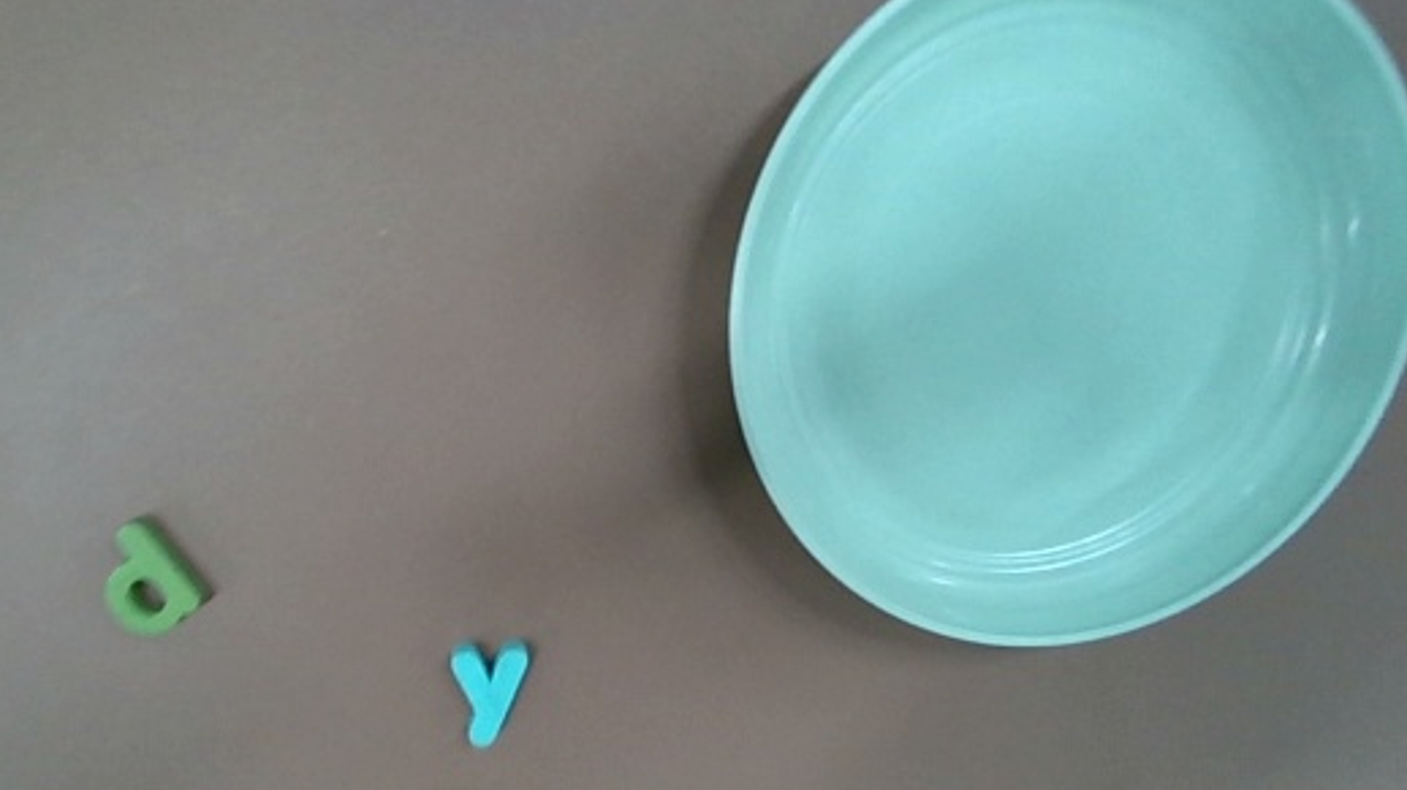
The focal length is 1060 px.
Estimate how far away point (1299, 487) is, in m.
0.312
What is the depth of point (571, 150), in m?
0.293
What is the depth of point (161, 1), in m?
0.276
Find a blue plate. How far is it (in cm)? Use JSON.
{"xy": [1082, 259], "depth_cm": 30.7}
